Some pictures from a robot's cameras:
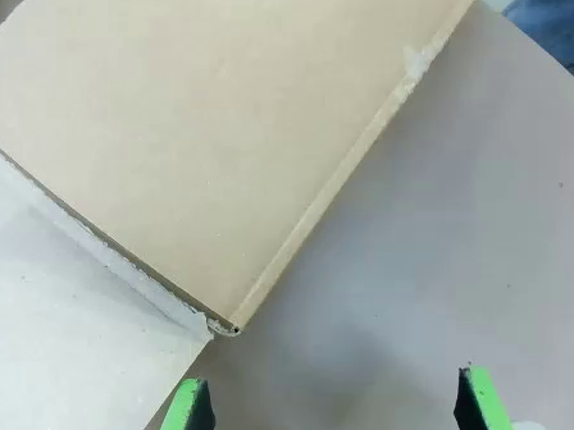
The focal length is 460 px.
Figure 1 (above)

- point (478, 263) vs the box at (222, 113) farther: point (478, 263)
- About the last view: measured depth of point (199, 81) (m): 0.141
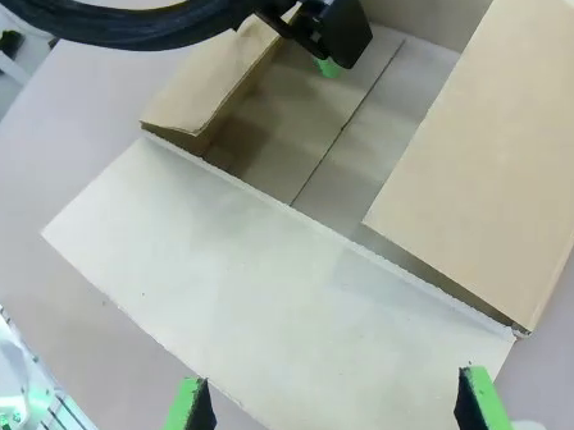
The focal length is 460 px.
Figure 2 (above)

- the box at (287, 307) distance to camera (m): 0.286
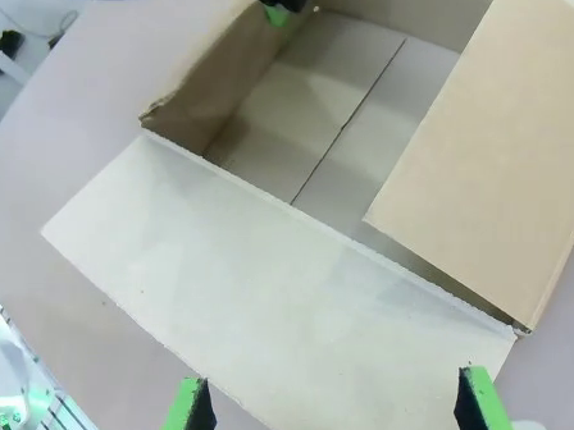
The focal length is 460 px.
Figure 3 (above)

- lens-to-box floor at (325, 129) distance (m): 0.458
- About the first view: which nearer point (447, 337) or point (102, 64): point (102, 64)
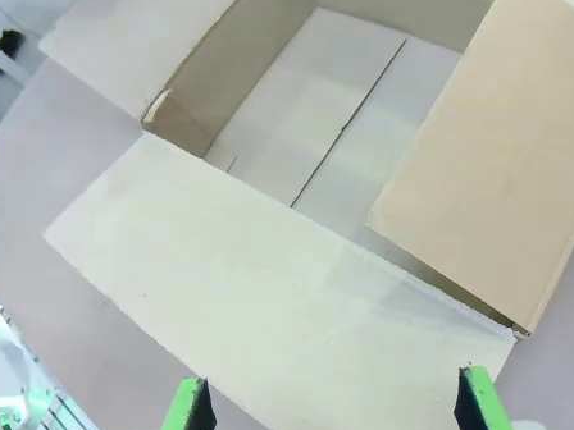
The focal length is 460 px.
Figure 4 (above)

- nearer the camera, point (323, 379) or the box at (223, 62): point (323, 379)
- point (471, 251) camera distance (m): 0.254
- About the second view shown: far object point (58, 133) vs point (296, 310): point (58, 133)
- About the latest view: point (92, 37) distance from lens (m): 0.380
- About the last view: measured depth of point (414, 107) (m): 0.438
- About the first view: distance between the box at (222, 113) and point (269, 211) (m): 0.035
